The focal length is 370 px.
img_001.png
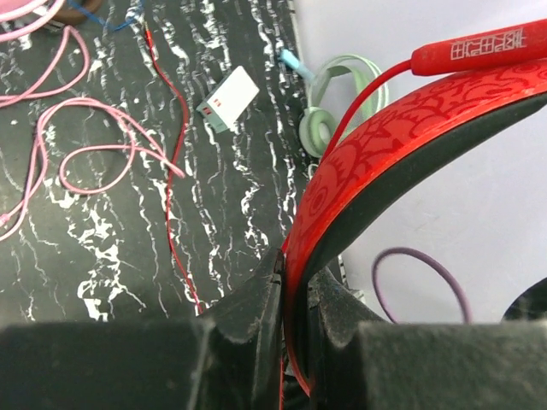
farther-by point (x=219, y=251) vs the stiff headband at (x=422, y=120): 20.8 inches
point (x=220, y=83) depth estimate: 25.0 inches
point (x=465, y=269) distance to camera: 28.0 inches
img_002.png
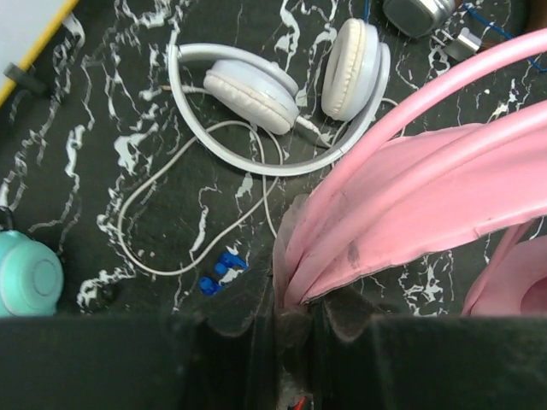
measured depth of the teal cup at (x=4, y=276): 12.4 inches
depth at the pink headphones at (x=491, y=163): 3.5 inches
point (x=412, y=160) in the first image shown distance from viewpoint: 3.6 inches
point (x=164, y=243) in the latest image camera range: 15.3 inches
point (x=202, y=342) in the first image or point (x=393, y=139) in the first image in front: point (x=202, y=342) in the first image
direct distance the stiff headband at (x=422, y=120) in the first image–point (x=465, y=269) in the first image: 28.6 inches
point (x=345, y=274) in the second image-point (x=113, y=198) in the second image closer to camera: point (x=345, y=274) in the second image
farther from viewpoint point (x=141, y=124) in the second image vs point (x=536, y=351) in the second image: point (x=141, y=124) in the second image
